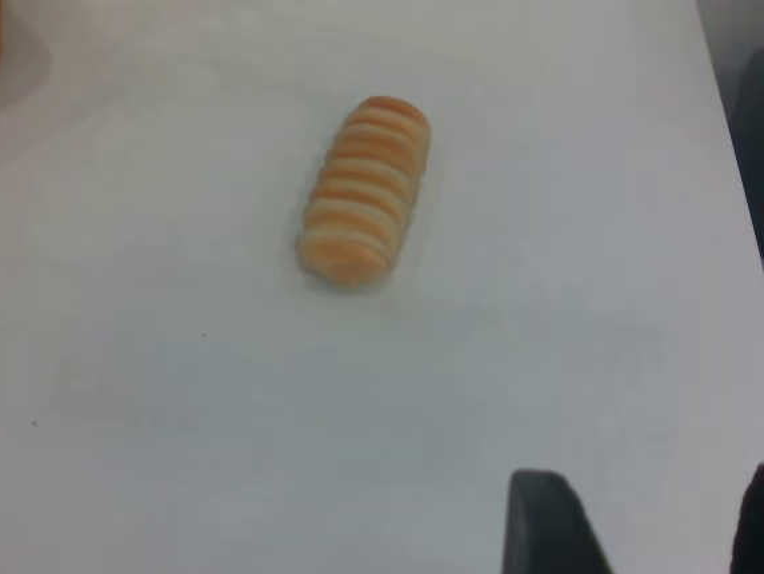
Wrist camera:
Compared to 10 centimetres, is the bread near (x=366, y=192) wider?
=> no
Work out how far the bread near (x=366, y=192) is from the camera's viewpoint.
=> The depth is 49.7 centimetres.
